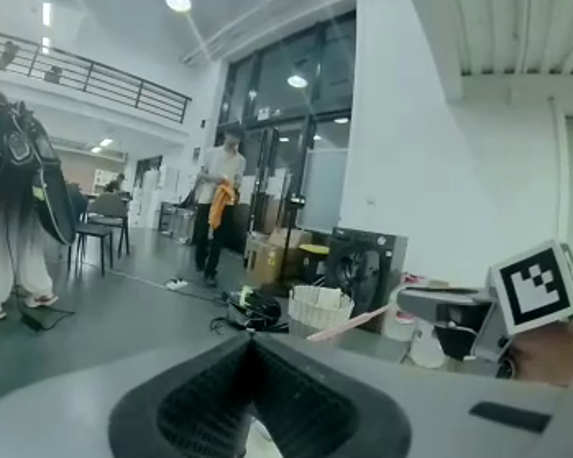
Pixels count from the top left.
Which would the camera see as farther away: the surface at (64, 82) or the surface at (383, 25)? That's the surface at (64, 82).
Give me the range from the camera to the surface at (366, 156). That's 292 cm.
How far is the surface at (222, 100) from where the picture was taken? It's roughly 526 cm from the lens.
